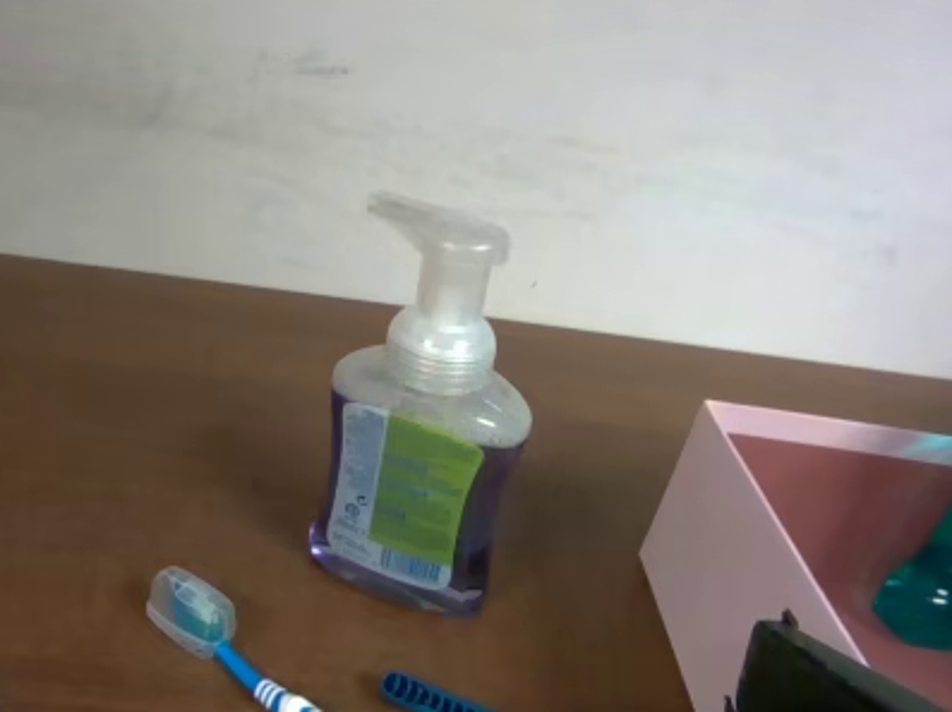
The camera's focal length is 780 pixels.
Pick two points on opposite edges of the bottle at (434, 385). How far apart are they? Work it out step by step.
Actual span ~ 16.3 cm
Endpoints: (389, 596), (471, 219)
Apparent span = sqrt((471 - 389)**2 + (596 - 219)**2) = 386 px
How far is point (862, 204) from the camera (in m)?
0.584
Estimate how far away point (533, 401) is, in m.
0.520
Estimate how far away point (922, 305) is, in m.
0.625
